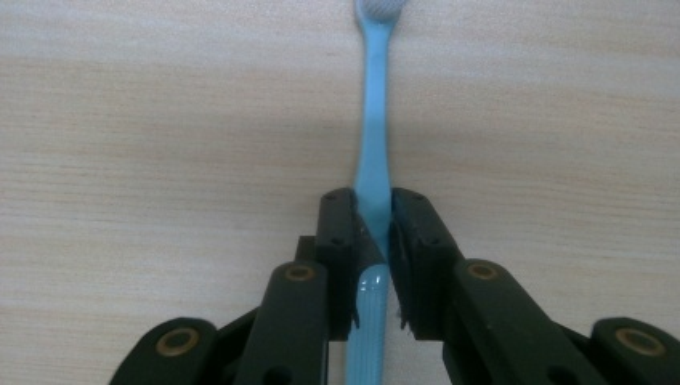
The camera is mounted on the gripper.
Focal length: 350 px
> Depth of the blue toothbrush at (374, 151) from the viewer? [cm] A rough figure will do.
10 cm
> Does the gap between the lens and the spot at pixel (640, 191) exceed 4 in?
yes
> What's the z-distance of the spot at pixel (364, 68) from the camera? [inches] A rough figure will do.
5 in
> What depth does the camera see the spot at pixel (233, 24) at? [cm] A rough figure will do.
12 cm
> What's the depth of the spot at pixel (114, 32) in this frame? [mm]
124 mm
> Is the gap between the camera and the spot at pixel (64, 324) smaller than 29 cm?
yes
